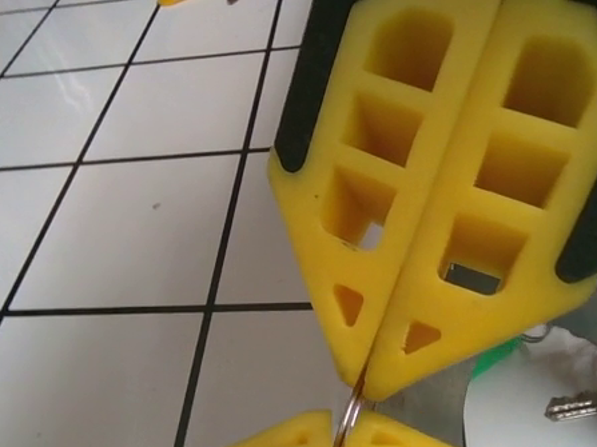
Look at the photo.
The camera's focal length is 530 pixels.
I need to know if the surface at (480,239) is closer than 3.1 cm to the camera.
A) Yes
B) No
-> B) No
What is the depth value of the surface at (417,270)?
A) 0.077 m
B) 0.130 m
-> A) 0.077 m
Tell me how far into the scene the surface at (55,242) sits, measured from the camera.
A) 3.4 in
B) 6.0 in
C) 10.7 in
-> C) 10.7 in
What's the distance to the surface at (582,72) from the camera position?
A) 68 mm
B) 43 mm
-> A) 68 mm
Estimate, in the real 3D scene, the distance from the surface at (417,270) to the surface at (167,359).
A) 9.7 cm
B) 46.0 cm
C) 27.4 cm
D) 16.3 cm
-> D) 16.3 cm
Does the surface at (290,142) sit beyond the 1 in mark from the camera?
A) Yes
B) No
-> A) Yes
